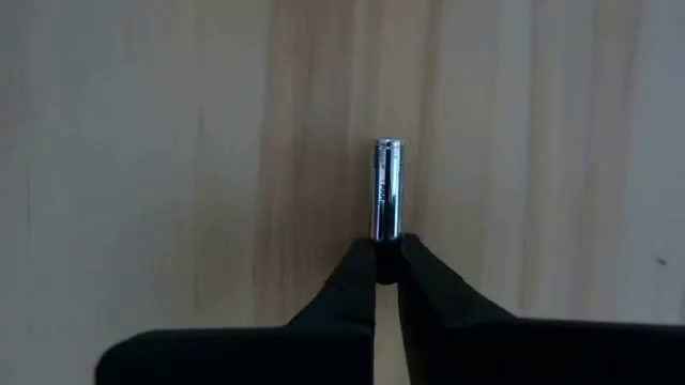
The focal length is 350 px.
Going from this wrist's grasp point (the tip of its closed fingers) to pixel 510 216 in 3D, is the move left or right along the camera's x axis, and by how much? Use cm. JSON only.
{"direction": "right", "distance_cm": 4.1}

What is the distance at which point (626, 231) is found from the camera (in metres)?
0.11

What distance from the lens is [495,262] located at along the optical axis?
10.9 centimetres

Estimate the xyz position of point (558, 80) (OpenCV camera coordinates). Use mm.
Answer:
(65, -35, 105)

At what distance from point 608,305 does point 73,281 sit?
0.17 meters

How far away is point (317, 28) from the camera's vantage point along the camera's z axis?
4.00 inches

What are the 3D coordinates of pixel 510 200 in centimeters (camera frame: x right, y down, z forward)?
(5.1, 0.2, 10.8)

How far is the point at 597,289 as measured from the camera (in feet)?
0.36

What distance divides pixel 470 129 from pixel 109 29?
110 millimetres

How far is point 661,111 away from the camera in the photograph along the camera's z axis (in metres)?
0.11

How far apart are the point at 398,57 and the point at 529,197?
5.9 centimetres

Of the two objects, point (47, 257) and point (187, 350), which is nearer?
point (187, 350)

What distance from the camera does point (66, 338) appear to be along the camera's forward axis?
0.11 metres

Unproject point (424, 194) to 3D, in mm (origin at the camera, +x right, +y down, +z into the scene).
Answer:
(24, 0, 107)

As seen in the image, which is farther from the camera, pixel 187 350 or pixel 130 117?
pixel 130 117

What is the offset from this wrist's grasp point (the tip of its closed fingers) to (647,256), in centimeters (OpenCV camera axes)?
(8.6, 0.1, 0.2)

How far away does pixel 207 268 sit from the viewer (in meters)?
0.11

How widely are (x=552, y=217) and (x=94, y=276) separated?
0.467ft

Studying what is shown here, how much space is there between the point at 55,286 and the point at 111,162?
4.2 cm

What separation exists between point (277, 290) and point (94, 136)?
0.233 ft

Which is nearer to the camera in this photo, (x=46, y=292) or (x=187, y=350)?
(x=187, y=350)

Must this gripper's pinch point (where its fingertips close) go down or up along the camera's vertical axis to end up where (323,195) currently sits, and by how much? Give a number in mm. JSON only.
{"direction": "up", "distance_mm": 18}

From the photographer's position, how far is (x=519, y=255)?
10.9 centimetres

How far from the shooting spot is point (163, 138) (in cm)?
10.3

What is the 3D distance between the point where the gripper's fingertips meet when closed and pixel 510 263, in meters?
0.04
